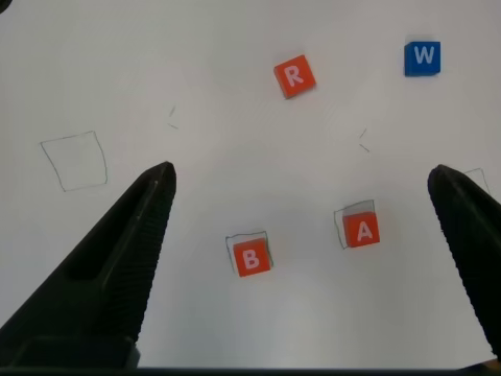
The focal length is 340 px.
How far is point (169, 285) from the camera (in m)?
0.325
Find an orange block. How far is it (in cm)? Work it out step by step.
Pixel: (361, 230)
Edges: (358, 213), (364, 245)
Size in pixels = sqrt((364 - 358)^2 + (245 - 213)^2) = 33 px
Real size: about 3.2 cm
Distance = focal length * real size / size in pixels = 340 * 3.2 / 33 = 33.0 cm
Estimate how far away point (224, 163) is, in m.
0.323
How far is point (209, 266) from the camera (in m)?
0.327
